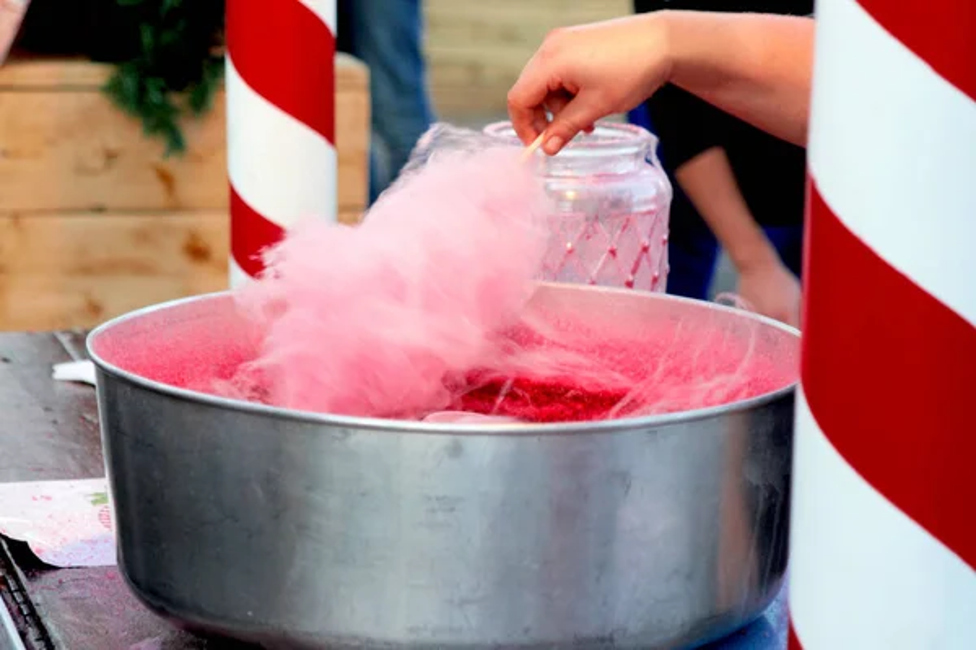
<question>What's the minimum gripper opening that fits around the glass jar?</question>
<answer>About 0.16 m.</answer>
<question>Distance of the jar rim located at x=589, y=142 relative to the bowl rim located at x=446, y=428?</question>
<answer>About 0.84 m.</answer>
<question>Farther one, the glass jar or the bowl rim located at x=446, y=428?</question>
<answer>The glass jar.</answer>
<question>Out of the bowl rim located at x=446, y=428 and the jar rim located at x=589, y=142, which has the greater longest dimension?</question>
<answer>The bowl rim.</answer>
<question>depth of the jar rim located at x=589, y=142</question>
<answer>About 2.22 m.</answer>
